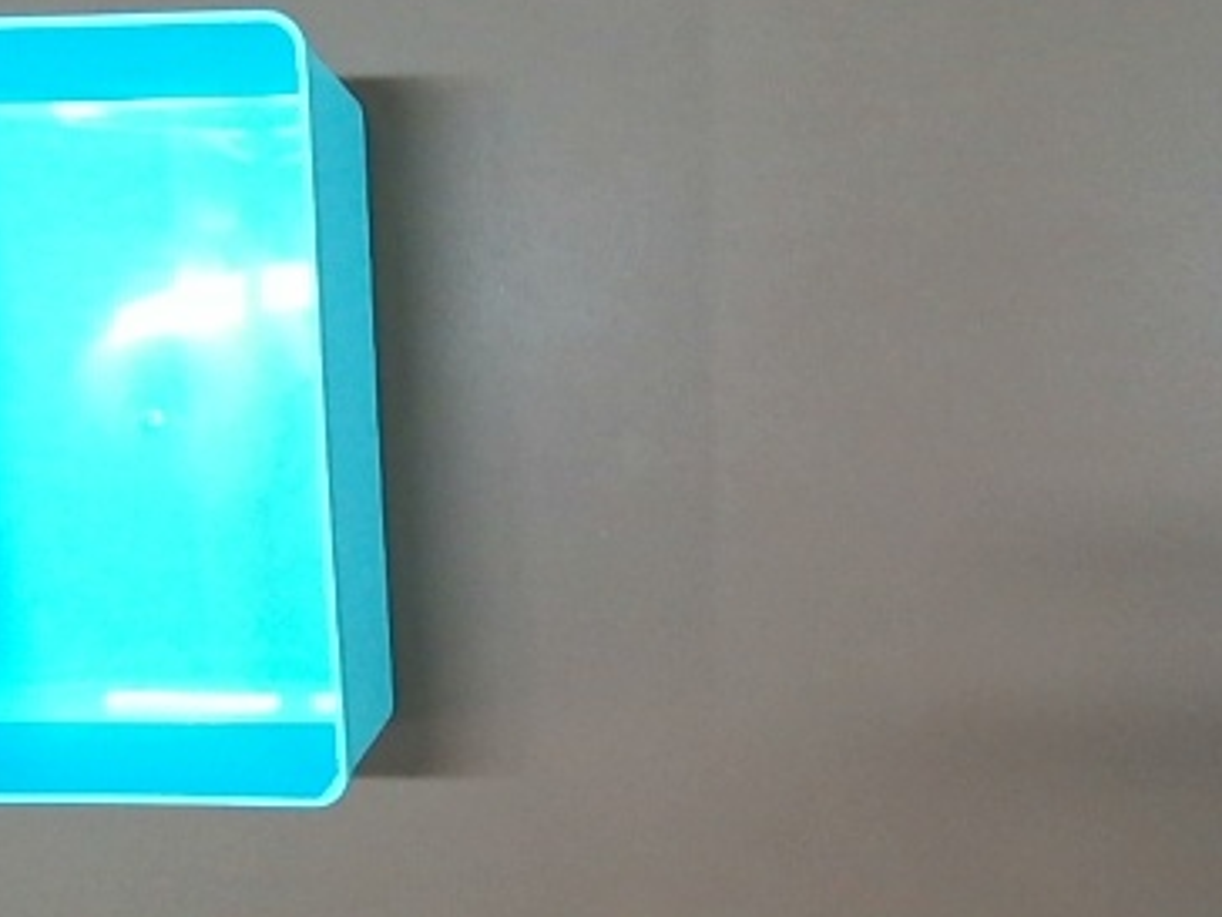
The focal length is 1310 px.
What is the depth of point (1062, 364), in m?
0.61
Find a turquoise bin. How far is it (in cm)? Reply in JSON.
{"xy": [48, 253], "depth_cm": 62.0}
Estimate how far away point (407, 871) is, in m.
0.67
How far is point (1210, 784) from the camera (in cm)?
64.2
